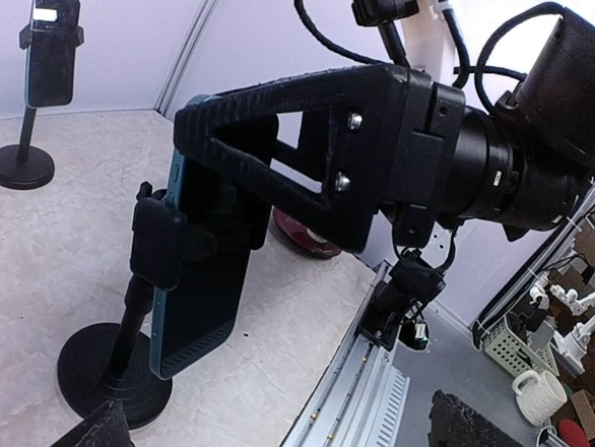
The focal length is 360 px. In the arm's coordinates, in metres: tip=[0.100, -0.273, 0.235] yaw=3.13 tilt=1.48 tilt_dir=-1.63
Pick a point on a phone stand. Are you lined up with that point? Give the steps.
Phone stand: pixel (102, 371)
Going straight down, the gripper lands: below the image
Offset right in the image: about -0.069 m
Offset up in the image: about 0.131 m
Image right, in the arm's axes = (cos(yaw), sin(yaw)) = (cos(3.13), sin(3.13)) = (-1.000, 0.012)
Image up, in the arm's axes = (-sin(yaw), cos(yaw)) = (-0.012, -1.000)
Move = offset right * image right + offset up * image up = -0.069 * (-1.000, 0.012) + 0.131 * (-0.012, -1.000) = (0.067, -0.132) m
New position = tip + move = (0.100, -0.273) + (0.067, -0.132) = (0.167, -0.405) m
Length of the move = sqrt(0.067^2 + (-0.132)^2) = 0.148 m
Lined up (within 0.02 m)? 0.148 >= 0.02, so no
